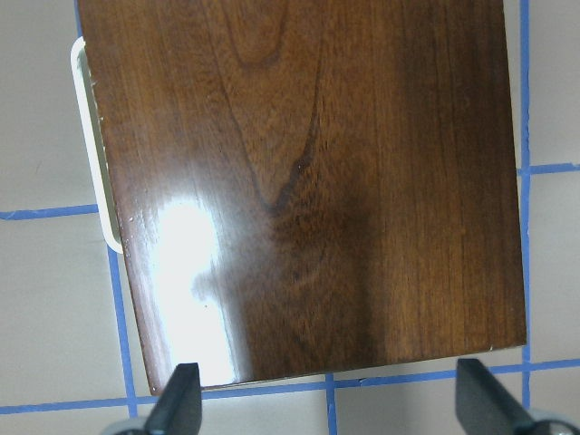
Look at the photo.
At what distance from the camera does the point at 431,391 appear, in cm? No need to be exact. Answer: 51 centimeters
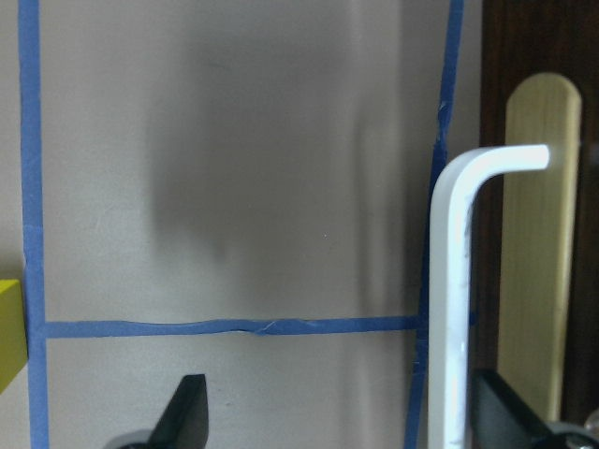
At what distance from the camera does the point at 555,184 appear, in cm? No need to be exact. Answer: 18 centimeters
